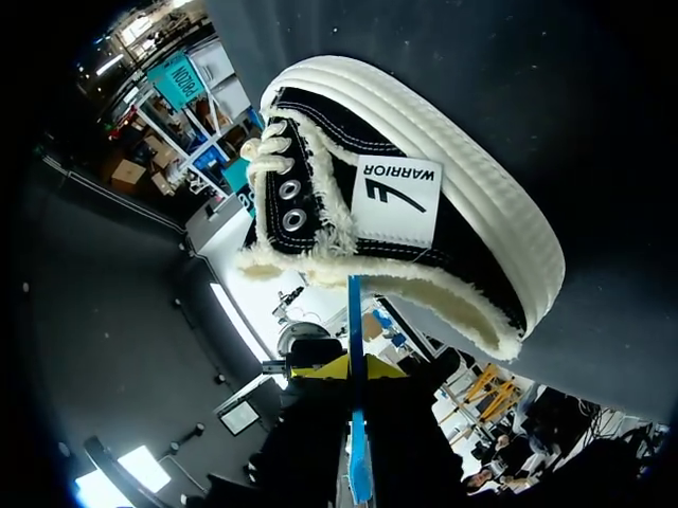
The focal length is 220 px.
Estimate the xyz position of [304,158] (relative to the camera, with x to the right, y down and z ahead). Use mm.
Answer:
(-26, -58, 104)

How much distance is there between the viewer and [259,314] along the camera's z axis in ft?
10.081

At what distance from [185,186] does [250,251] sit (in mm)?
3578

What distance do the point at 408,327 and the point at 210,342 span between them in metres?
2.971

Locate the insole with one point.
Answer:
(482,313)

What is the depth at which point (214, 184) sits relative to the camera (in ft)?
8.312

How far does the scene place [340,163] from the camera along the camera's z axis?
9.8 centimetres

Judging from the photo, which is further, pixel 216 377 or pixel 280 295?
pixel 216 377

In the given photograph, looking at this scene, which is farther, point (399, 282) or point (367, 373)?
point (399, 282)

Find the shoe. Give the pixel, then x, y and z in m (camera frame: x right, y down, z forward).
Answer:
(423, 191), at (0.027, -0.031, 0.080)

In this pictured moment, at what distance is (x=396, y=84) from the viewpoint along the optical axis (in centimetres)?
8.4

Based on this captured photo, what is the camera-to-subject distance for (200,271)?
9.711 ft

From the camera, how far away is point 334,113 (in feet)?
0.313

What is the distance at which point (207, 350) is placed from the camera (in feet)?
8.555

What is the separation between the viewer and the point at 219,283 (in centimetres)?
309.8

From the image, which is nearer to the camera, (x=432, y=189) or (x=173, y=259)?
(x=432, y=189)

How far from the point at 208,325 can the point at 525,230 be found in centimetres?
364.0

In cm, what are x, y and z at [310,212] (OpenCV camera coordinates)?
(-1.9, -2.6, 9.8)

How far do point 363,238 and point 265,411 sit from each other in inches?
134.94
